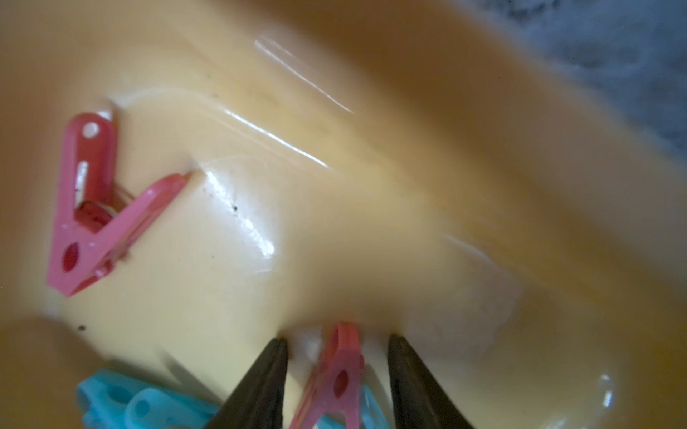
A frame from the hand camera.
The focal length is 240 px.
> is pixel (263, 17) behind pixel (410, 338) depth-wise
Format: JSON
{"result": false}
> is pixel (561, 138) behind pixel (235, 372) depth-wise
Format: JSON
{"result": false}
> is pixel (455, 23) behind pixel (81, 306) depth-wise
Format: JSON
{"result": false}
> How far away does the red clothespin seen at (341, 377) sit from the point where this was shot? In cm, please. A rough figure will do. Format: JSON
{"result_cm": 9}
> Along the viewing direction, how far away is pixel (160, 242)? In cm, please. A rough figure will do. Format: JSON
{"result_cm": 9}
